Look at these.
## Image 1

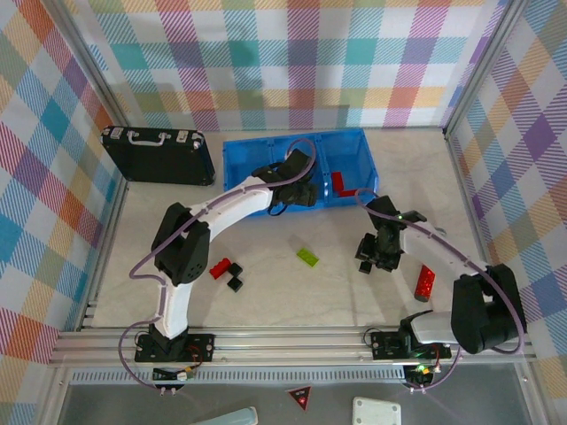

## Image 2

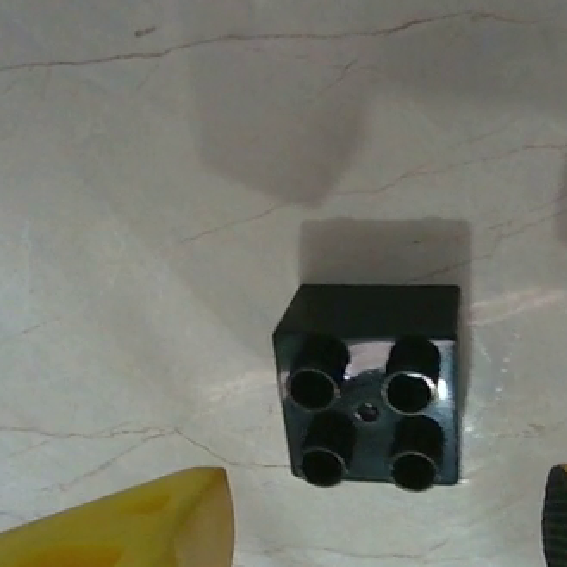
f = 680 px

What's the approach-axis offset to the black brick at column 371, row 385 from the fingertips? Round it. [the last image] about 0.03 m
